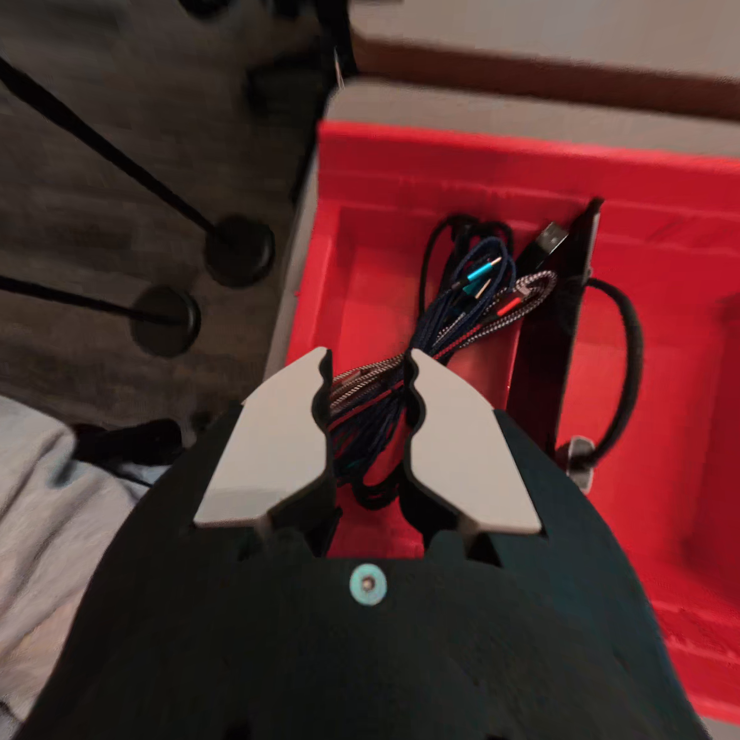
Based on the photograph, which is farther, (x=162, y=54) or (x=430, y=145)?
(x=162, y=54)

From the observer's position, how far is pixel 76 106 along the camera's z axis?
1.099 metres

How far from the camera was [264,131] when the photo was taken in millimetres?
1017

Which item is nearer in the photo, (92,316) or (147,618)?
(147,618)

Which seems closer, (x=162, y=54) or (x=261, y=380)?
(x=261, y=380)

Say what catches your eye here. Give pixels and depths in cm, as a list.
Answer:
- black flat divider [552, 328]: 17.0 cm
- red plastic tray [480, 180]: 15.4 cm

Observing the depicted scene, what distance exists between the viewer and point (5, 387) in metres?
1.085

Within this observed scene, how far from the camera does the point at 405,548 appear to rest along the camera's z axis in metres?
0.174

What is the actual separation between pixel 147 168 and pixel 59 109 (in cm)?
71.8

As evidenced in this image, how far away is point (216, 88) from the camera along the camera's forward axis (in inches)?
40.99

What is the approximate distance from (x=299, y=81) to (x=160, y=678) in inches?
54.67

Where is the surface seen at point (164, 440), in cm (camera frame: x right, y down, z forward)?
(-34.9, 11.9, 52.7)

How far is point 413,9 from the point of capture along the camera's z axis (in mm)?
237

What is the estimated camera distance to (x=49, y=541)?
6.91 inches

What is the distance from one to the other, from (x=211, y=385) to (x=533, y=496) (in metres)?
1.091

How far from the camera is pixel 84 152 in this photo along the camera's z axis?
1.092 metres

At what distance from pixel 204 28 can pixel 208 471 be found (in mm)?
1621

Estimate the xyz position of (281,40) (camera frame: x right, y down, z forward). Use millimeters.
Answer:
(-291, -1083, 1020)
